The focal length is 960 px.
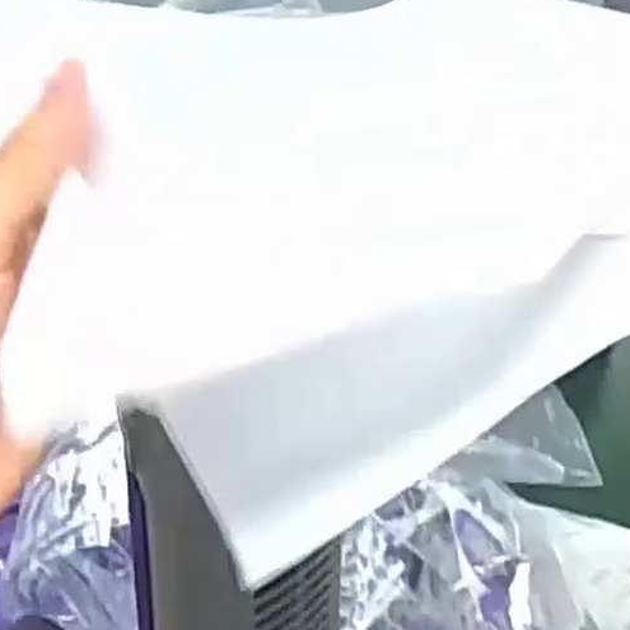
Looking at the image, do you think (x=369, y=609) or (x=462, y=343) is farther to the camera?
(x=369, y=609)

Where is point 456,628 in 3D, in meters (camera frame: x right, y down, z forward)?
(0.079, 0.176, 0.577)

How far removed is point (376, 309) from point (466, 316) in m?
0.02

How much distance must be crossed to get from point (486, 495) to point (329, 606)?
0.846 feet

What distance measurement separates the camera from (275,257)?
0.848 feet

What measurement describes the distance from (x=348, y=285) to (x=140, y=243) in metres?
0.06

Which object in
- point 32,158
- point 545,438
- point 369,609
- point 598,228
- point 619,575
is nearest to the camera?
point 32,158

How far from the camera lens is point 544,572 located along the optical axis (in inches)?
22.49

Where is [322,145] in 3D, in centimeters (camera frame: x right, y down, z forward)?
(0.2, -4.9, 27.7)

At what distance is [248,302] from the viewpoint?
10.11 inches

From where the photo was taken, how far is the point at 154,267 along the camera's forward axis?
0.835ft

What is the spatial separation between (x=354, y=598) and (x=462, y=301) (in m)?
0.34

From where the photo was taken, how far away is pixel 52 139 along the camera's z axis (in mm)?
232

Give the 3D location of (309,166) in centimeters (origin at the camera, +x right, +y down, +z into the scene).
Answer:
(-0.1, -4.2, 27.2)

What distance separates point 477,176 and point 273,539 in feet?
0.36

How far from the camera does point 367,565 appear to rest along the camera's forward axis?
57.3cm

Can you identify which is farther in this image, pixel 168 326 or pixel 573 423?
pixel 573 423

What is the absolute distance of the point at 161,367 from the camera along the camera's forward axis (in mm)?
254

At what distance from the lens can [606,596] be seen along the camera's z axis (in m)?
0.65

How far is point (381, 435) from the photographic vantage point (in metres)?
0.25

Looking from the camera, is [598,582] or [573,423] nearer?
[598,582]

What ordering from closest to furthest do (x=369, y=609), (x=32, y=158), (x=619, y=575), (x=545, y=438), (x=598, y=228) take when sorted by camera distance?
(x=32, y=158) → (x=598, y=228) → (x=369, y=609) → (x=619, y=575) → (x=545, y=438)

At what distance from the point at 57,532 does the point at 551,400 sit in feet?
1.59
